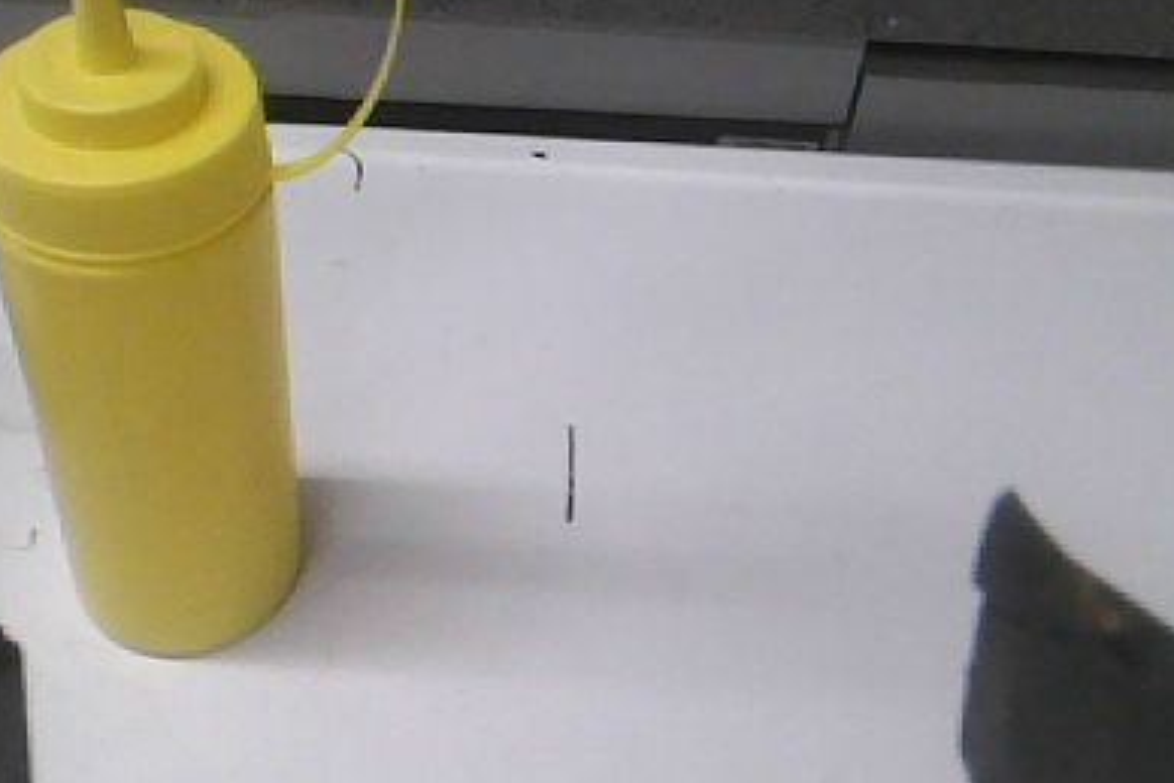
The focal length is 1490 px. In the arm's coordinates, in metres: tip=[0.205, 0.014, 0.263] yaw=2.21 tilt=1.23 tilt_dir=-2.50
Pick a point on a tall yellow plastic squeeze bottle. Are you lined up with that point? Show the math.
Tall yellow plastic squeeze bottle: at (116, 128)
Going straight down, the gripper lands: below the image
Offset right in the image ≈ -0.071 m
Offset up in the image ≈ 0.172 m
Image right, in the arm's axes = (cos(yaw), sin(yaw)) = (cos(2.21), sin(2.21)) = (-0.597, 0.803)
Image up, in the arm's axes = (-sin(yaw), cos(yaw)) = (-0.803, -0.597)
Move = offset right × image right + offset up × image up = -0.071 × (-0.597, 0.803) + 0.172 × (-0.803, -0.597) = (-0.096, -0.160) m
New position = tip + move = (0.205, 0.014) + (-0.096, -0.160) = (0.109, -0.146) m
Length of the move = √((-0.096)² + (-0.160)²) = 0.187 m
Lined up (within 0.02 m)? 0.187 ≥ 0.02, so no
